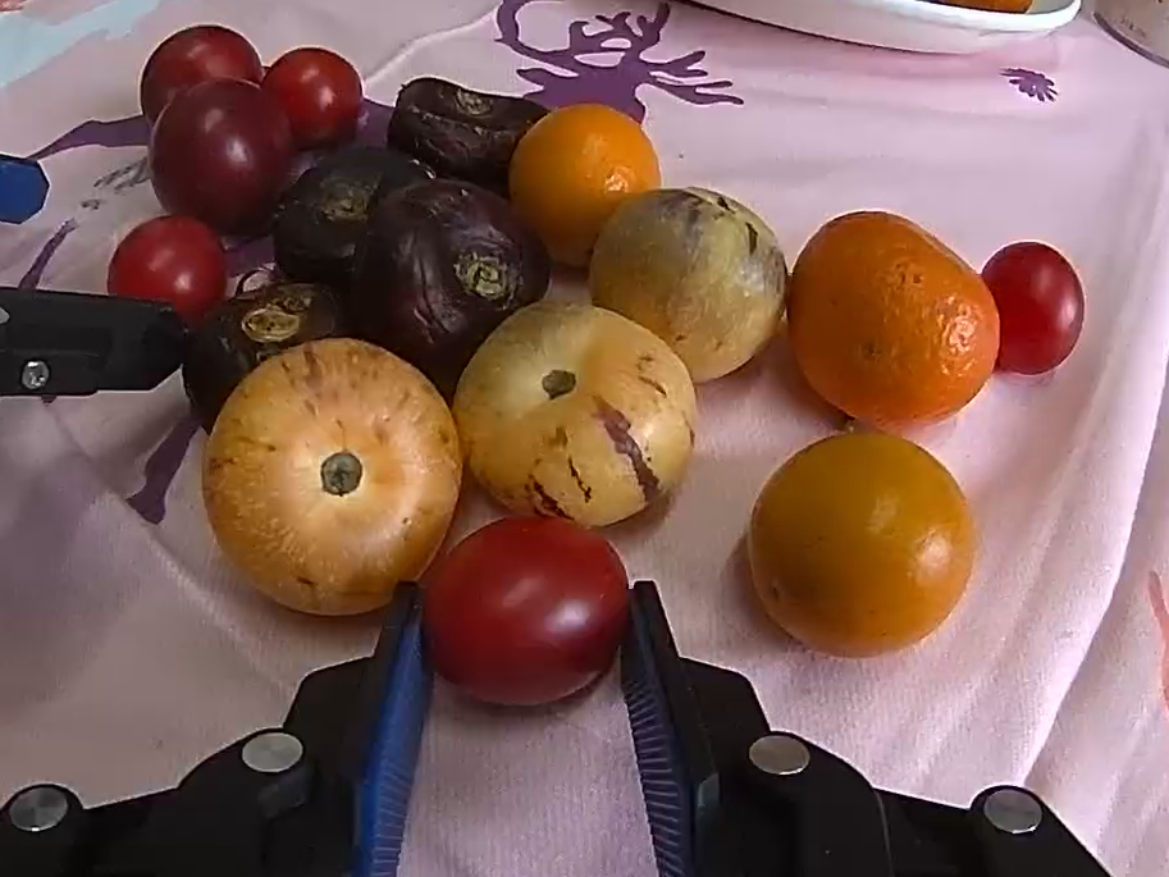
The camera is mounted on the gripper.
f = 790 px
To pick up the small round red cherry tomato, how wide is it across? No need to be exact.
3 centimetres.
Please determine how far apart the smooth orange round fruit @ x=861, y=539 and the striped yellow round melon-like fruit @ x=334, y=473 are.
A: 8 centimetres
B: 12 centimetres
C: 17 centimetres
A: 8 centimetres
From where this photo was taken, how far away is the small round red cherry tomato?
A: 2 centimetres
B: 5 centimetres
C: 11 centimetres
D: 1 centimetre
C: 11 centimetres
